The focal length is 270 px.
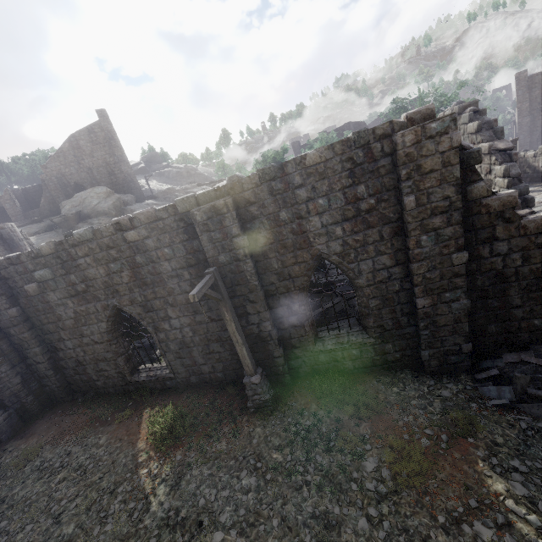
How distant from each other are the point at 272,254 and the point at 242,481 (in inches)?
233

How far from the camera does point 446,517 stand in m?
5.16

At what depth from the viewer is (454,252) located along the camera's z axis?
7020 mm

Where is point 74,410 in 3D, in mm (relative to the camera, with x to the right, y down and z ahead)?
(-7958, 5631, 10953)

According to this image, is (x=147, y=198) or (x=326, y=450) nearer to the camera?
(x=326, y=450)

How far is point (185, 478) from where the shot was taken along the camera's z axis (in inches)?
280

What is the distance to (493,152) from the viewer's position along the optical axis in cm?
1057

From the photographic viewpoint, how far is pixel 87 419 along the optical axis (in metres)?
10.2

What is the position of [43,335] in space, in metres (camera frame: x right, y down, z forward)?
(-9.17, 2.61, 10.93)

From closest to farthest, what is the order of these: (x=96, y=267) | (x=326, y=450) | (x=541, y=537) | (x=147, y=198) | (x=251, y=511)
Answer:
(x=541, y=537), (x=251, y=511), (x=326, y=450), (x=96, y=267), (x=147, y=198)

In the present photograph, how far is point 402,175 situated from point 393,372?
6081 mm

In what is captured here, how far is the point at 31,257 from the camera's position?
9.66 meters

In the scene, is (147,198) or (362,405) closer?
(362,405)

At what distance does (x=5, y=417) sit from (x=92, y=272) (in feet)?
22.4

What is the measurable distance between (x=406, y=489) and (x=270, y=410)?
12.9ft

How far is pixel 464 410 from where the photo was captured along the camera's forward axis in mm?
7074

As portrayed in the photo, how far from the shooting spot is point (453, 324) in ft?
25.4

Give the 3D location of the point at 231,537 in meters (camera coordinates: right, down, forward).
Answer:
(-0.82, 5.56, 5.65)

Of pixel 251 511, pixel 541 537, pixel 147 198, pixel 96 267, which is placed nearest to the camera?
pixel 541 537

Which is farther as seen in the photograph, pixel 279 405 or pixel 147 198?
pixel 147 198

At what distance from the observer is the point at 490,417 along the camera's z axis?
6.66 meters

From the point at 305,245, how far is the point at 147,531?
784cm

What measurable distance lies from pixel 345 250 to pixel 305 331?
9.96 feet
